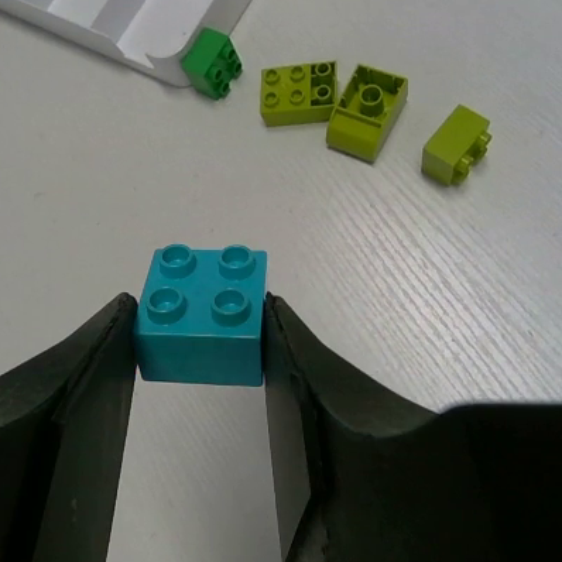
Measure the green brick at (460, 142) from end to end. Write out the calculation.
True size ≈ 4.1 cm
Endpoints: (432, 178), (482, 116)
Size in the image = √((482 − 432)² + (178 − 116)²) = 80 px
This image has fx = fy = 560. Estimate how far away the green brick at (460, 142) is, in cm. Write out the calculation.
Depth = focal length × true size / size in the image = 560 × 4.1 / 80 = 28.7 cm
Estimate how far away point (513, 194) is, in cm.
30.5
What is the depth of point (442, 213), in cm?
31.3
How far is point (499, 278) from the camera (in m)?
0.296
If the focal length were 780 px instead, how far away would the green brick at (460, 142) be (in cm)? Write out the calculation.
Depth = focal length × true size / size in the image = 780 × 4.1 / 80 = 40.0 cm
